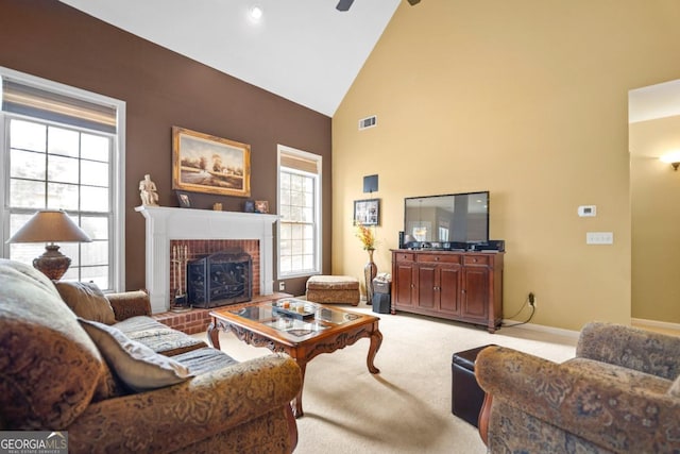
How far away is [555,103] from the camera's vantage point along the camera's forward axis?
147 inches

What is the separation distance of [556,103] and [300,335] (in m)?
3.99

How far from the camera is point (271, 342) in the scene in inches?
84.7

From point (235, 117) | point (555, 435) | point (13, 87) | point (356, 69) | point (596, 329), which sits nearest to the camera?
point (555, 435)

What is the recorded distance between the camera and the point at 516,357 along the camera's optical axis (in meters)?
1.25

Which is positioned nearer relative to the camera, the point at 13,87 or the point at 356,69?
the point at 13,87

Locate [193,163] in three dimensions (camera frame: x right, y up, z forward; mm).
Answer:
(-1940, 847, 4090)

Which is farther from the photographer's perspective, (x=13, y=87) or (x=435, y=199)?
(x=435, y=199)

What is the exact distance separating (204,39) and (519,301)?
5278 mm

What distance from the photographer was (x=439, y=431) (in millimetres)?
1848

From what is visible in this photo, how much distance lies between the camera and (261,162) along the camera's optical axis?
4.91 meters

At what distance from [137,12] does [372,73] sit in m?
3.47

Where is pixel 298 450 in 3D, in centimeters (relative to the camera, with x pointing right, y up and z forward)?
(-23, -122, 169)

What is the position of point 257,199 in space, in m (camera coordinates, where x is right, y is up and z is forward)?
(-1.29, 0.43, 4.84)

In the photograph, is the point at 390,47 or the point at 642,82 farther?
the point at 390,47

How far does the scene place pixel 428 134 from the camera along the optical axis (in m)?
4.79

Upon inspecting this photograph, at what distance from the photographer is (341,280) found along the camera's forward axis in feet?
16.6

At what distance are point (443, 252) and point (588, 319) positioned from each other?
1.72 m

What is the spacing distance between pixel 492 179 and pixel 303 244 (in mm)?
3273

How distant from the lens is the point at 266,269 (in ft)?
15.6

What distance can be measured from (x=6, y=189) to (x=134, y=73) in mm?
1777

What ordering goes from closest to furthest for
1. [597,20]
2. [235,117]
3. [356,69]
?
[597,20] < [235,117] < [356,69]

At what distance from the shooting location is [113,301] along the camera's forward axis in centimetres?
256
